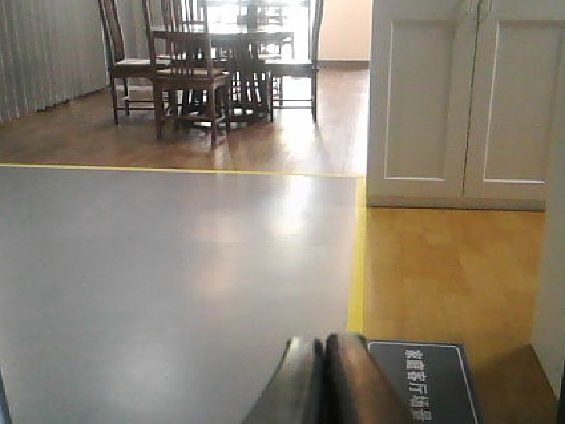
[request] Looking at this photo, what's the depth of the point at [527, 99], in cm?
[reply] The camera is 294.6 cm from the point at [527, 99].
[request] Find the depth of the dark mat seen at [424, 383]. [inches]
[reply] 69.5 in or so.
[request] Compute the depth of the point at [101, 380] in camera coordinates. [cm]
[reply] About 183.9 cm.
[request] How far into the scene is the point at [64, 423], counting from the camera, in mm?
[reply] Estimated at 1668 mm.
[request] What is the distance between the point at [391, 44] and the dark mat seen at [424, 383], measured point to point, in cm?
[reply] approx 171.7 cm
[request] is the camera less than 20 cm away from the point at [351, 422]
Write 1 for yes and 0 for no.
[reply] 1
